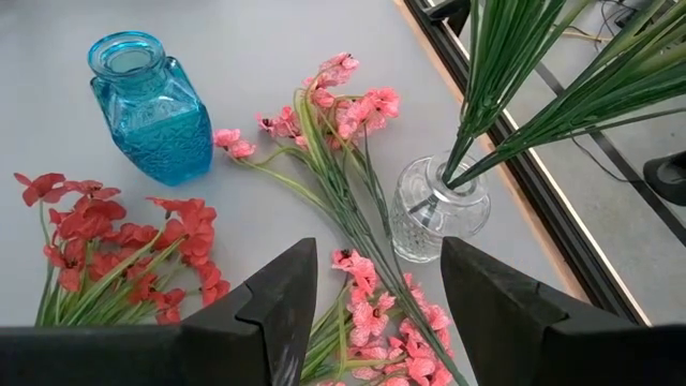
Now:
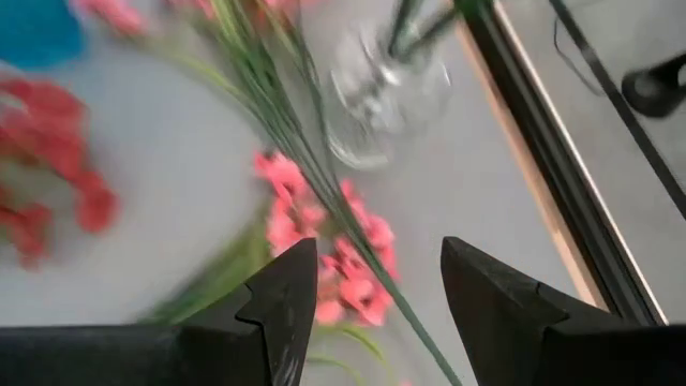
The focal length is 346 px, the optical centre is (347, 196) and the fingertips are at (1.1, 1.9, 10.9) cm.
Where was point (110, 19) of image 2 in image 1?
[230, 149]
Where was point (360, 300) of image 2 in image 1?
[423, 375]
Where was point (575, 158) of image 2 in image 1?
[590, 242]
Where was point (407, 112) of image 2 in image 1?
[457, 221]
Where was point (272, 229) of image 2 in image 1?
[355, 314]
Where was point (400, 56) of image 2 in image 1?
[451, 183]
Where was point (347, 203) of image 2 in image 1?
[410, 292]
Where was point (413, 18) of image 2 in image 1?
[460, 158]
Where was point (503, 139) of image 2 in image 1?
[532, 237]
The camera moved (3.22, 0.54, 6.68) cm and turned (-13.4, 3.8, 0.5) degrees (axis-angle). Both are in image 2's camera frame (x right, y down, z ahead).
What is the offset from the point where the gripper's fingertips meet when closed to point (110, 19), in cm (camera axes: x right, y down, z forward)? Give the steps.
Match in image 1: (230, 149)
Lens distortion: small
Without the rotation = (230, 149) rotated by (13.4, -3.8, -0.5) degrees = (195, 61)
Disparity in x = 195 - 110 = 85 px
Pixels from centre = 195 - 347 = -152 px
Depth = (focal length · move right - pixels from centre · move ahead) / disparity = (346 · 3.22 - (-152) · 6.68) / 85 = (1114.12 - (-1015.36)) / 85 = 2129.48 / 85 = 25.1 cm
Right of the camera ≈ -17.4 cm
Down from the camera ≈ -13.0 cm
Offset = (right, down, depth) - fingertips = (-17.4, -13.0, 25.1) - (1.1, 1.9, 10.9) = (-18.5, -14.9, 14.2) cm
Between the fingers? no
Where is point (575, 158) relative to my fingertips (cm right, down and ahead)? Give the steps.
Match in image 1: (590, 242)
Lens distortion: too large to triangulate
Estimated depth ≈ 27.9 cm
Right of the camera ≈ 18.6 cm
Down from the camera ≈ -3.1 cm
Offset = (right, down, depth) - fingertips = (18.6, -3.1, 27.9) - (1.1, 1.9, 10.9) = (17.5, -5.0, 17.0) cm
Between the fingers? no
